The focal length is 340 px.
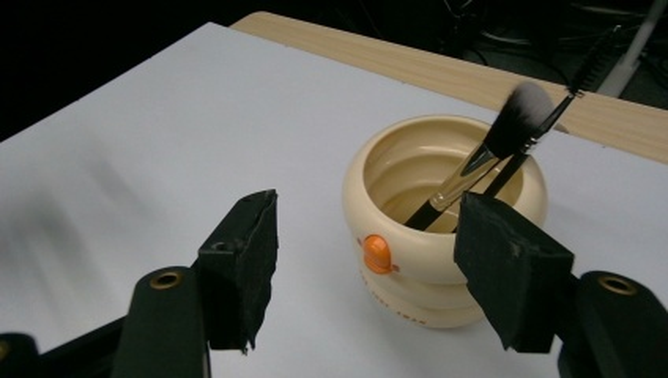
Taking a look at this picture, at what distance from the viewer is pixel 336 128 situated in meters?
0.36

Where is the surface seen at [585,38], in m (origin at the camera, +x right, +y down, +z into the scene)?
(0.997, -0.600, 1.340)

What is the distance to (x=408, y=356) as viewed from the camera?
0.687 feet

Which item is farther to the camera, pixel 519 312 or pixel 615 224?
pixel 615 224

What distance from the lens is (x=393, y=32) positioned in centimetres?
142.1

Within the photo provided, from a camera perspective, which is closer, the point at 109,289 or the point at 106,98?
the point at 109,289

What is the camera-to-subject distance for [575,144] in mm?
287

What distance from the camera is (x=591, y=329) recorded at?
0.06m

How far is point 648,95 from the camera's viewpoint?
1145 mm

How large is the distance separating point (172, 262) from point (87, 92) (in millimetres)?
505

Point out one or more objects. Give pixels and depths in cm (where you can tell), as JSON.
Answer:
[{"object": "makeup brush", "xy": [504, 133], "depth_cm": 16.2}, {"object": "thin dark mascara-type wand", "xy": [588, 70]}]

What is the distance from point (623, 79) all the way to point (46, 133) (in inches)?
60.65

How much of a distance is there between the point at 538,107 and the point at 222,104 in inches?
14.21

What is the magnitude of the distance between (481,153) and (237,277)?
145mm

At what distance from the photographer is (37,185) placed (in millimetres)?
393

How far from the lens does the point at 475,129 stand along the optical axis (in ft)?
0.63

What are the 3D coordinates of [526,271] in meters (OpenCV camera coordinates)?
(0.039, 0.016, 0.067)

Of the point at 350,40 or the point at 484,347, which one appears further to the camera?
the point at 350,40
